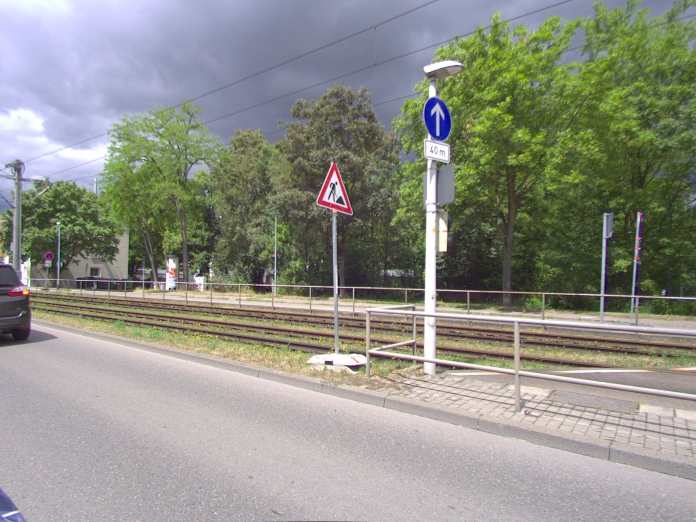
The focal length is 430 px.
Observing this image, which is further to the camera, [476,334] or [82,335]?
[476,334]

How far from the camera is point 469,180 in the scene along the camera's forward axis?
17.6 m

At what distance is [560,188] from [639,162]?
5923 mm

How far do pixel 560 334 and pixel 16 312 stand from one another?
11726 millimetres

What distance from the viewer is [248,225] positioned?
118 ft

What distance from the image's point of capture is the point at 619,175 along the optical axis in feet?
60.5

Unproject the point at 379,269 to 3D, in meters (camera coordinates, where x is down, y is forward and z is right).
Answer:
(0.74, 36.54, 2.64)

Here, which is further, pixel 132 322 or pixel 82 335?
pixel 132 322

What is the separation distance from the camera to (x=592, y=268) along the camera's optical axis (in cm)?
1876

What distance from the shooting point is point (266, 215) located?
36.5 m

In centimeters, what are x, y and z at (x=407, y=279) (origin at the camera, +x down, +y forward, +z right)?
(129, 3203, 429)

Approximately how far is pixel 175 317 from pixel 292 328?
17.4 ft

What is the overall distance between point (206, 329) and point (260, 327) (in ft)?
5.14

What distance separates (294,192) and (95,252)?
38.6 meters

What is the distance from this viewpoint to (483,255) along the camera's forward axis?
104 feet

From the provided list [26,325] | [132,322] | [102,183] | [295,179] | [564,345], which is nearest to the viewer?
[26,325]

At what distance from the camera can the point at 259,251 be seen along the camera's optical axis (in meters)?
35.0

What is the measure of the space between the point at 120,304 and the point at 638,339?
2195cm

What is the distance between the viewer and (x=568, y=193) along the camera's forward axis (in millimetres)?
16897

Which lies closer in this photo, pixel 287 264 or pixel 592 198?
pixel 592 198

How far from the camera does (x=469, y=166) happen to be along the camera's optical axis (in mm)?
18683

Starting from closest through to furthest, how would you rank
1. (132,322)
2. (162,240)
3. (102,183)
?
(132,322) → (102,183) → (162,240)

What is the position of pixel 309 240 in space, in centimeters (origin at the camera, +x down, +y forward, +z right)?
(-149, 3281, -292)
